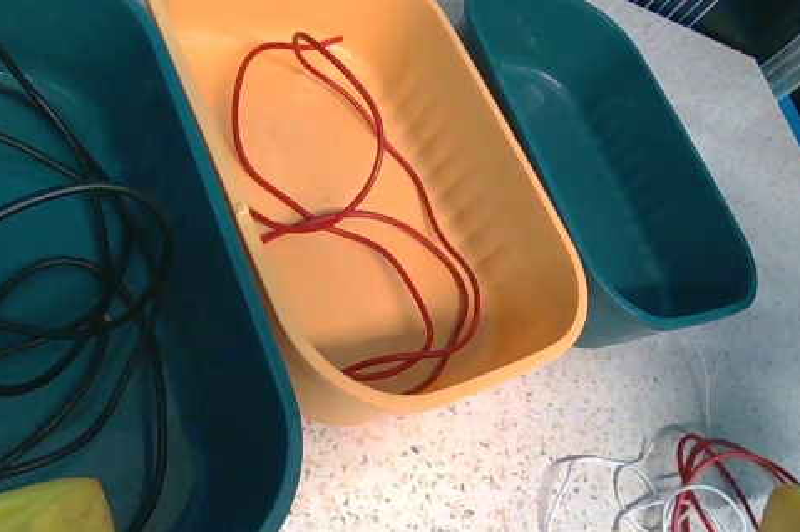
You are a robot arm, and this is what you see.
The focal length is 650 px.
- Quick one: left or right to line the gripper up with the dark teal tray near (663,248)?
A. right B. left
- A
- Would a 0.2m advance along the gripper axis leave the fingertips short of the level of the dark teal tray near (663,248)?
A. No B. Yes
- B
